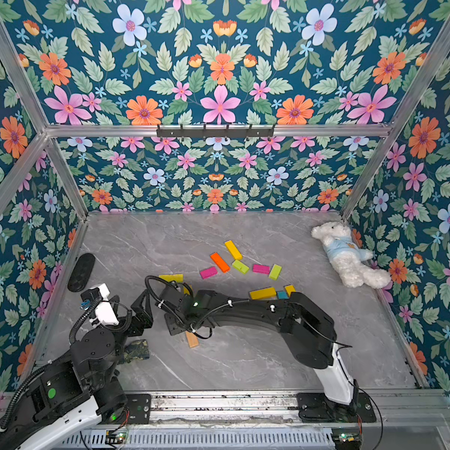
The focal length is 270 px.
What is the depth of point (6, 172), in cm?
79.1
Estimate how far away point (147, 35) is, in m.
0.742
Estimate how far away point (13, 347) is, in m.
0.824
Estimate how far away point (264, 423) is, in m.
0.733
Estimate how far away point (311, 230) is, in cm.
110.4
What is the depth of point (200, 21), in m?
0.720
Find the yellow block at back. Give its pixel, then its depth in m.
(232, 248), 1.095 m
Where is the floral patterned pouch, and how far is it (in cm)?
(141, 350), 83.4 cm
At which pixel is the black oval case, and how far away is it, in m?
(82, 270), 1.008 m
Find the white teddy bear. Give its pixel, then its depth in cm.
(339, 244), 99.2 cm
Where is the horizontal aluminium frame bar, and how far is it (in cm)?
(49, 130), 94.7 cm
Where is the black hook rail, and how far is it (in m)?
(227, 132), 0.935 m
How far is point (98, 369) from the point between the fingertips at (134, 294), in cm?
21.1
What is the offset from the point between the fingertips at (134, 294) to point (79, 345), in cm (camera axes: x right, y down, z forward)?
-4.5, 4.5, -20.6
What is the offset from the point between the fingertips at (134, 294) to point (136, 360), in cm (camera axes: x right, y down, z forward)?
-3.1, 23.2, 15.3
